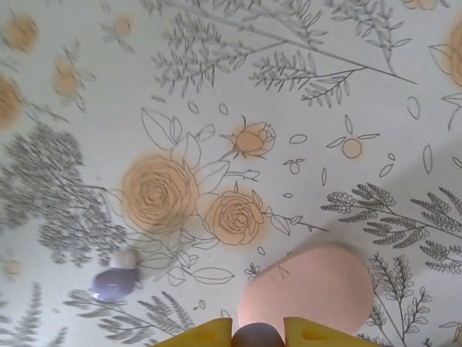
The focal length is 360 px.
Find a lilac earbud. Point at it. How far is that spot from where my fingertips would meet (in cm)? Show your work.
Where the fingertips would meet: pixel (258, 336), depth ≈ 9.3 cm
Lilac earbud: pixel (118, 281), depth ≈ 17.3 cm
Forward = object depth - fingertip depth = 17.3 - 9.3 = 8.0 cm
Right of the fingertips ≈ -6.6 cm
Down from the fingertips ≈ 0.4 cm
Straight-line distance = √(forward² + right² + down²) = √(8.0² + (-6.6)² + 0.4²) = 10.4 cm
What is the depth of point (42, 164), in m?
0.19
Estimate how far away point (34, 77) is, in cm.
19.2
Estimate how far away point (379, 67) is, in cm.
17.0
